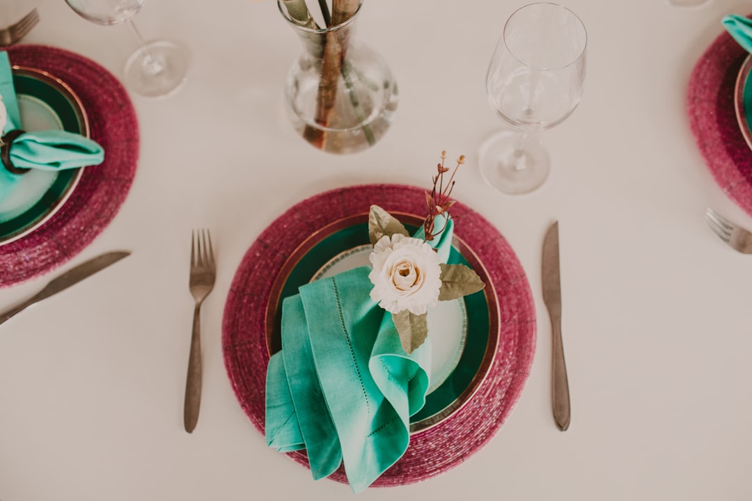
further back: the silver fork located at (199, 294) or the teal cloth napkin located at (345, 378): the silver fork
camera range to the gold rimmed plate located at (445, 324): 710 millimetres
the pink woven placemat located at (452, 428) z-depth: 695 millimetres
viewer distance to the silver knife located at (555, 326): 728 millimetres
